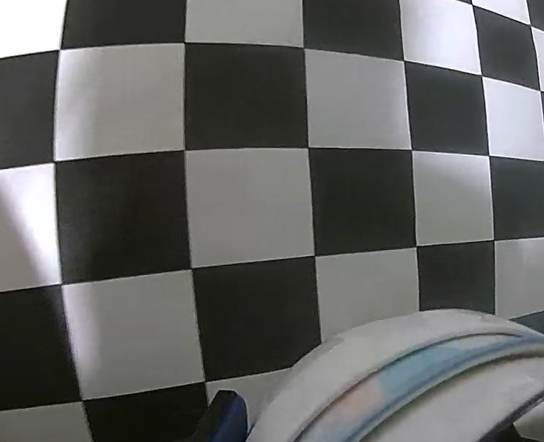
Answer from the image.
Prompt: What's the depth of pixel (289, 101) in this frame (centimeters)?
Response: ~16.4 cm

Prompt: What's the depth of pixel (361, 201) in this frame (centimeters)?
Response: ~17.2 cm

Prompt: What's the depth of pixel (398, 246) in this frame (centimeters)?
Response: ~17.7 cm

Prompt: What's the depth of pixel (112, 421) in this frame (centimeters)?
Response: ~13.9 cm

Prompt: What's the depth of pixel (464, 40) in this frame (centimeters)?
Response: ~19.1 cm

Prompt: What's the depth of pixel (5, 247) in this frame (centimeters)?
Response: ~13.1 cm

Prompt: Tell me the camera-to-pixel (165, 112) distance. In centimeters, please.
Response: ~15.0 cm

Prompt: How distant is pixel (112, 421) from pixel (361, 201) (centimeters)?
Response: ~12.3 cm

